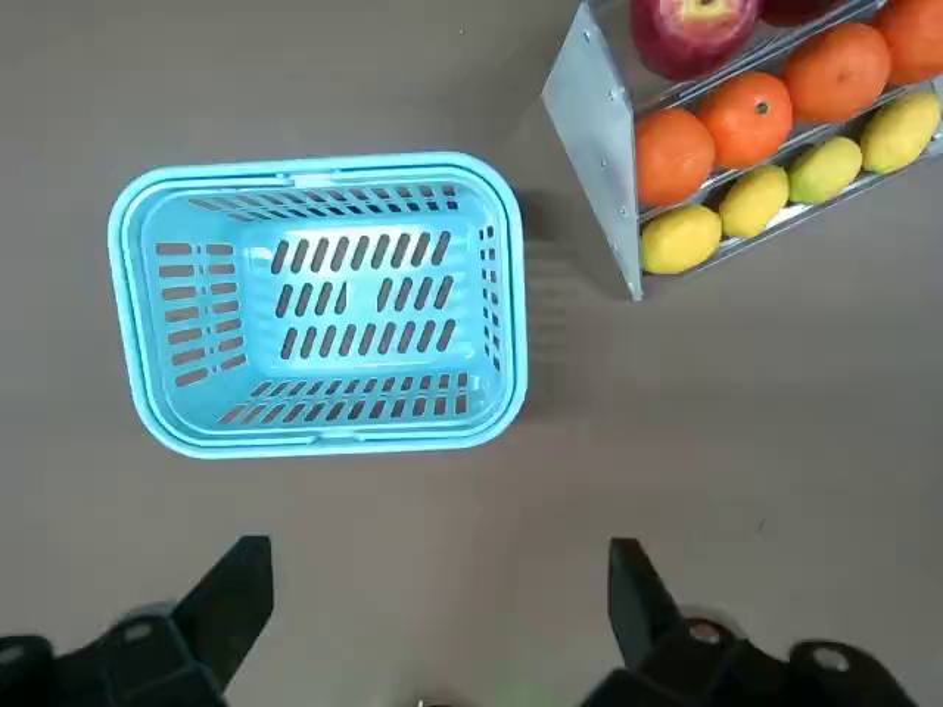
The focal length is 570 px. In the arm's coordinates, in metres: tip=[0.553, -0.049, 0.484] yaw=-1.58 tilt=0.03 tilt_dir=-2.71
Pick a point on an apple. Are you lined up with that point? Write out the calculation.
Apple: at (685, 37)
Going straight down, the gripper lands at: (468, 341)
Gap right in the image ≈ 0.136 m
Gap up in the image ≈ 0.216 m
Image right, in the arm's axes = (cos(yaw), sin(yaw)) = (cos(-1.58), sin(-1.58)) = (-0.009, -1.000)
Image up, in the arm's axes = (-sin(yaw), cos(yaw)) = (1.000, -0.009)
Move = gap right × image right + gap up × image up = 0.136 × (-0.009, -1.000) + 0.216 × (1.000, -0.009) = (0.215, -0.138) m
New position = tip + move = (0.553, -0.049) + (0.215, -0.138) = (0.768, -0.187) m
Distance to move = √(0.215² + (-0.138)²) = 0.255 m
Lined up (within 0.02 m)? 0.255 ≥ 0.02, so no
